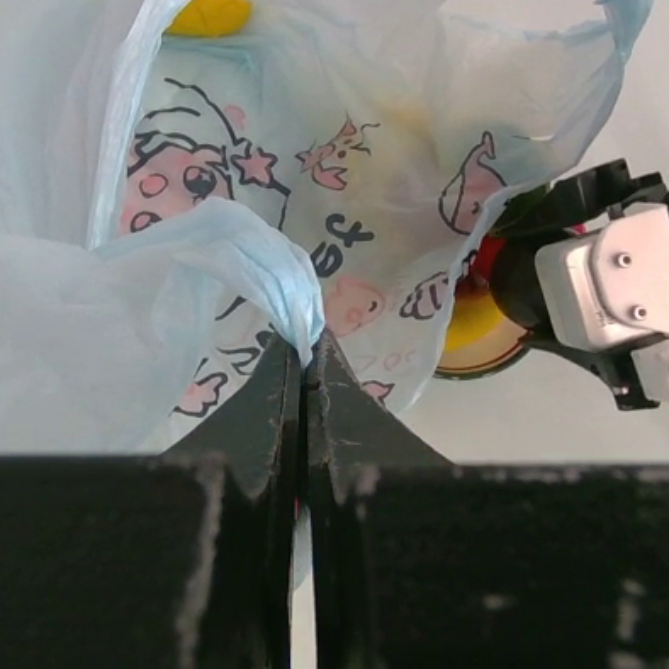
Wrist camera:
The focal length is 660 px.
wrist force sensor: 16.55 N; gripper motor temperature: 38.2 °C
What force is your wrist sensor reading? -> 16.55 N
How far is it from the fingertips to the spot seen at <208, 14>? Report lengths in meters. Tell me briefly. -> About 0.338 m from the spot seen at <208, 14>.
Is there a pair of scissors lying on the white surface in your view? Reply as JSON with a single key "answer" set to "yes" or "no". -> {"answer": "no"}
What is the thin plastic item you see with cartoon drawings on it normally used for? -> It is a plastic bag, normally used for carrying or holding things.
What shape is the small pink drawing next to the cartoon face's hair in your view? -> It is shaped like a star.
